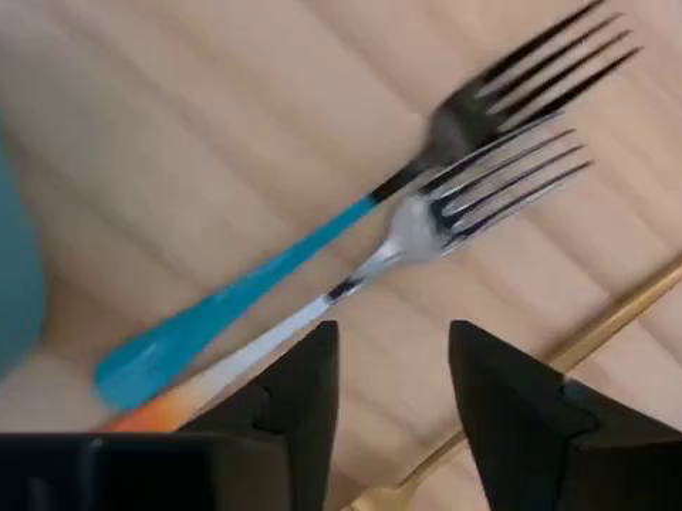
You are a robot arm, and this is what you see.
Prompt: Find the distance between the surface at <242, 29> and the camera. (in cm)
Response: 15.2 cm

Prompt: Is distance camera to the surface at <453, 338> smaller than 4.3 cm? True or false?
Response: False

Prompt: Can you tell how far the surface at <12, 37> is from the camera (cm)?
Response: 14.6 cm

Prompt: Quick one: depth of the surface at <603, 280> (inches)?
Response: 6.7 in

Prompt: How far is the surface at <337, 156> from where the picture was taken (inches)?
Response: 6.2 in

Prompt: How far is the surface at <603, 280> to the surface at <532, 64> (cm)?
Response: 8.4 cm

